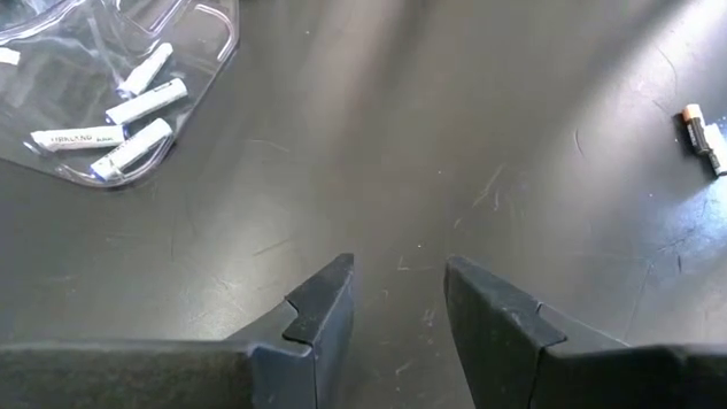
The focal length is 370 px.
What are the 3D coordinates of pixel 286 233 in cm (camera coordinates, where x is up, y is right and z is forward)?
(-1.6, -4.3, 20.8)

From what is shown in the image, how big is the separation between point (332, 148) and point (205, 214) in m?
0.085

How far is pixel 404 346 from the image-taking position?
0.634 feet

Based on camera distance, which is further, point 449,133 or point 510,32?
point 510,32

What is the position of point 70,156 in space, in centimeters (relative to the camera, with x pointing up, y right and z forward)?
(2.6, -15.8, 20.0)

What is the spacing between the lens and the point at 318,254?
8.11 inches

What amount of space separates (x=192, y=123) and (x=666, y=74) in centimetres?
38.9

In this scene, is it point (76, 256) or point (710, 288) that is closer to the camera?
point (76, 256)

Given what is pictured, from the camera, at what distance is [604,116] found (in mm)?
288

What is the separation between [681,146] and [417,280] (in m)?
0.250

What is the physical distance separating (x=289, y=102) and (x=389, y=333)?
0.513 feet

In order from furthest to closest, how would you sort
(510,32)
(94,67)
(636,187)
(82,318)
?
(510,32) → (636,187) → (94,67) → (82,318)

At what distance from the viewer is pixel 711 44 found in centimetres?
35.4

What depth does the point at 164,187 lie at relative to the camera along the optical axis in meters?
0.207

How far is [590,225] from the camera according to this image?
243 mm

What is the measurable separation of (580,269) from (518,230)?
45mm

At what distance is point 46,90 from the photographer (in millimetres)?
216

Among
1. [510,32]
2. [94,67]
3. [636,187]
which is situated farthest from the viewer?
[510,32]

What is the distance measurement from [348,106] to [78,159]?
0.519ft

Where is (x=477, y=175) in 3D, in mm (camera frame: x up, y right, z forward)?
(19, 75, 245)

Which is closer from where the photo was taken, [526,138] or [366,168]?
[366,168]

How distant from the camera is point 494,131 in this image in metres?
0.263

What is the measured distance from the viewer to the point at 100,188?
20.0 centimetres
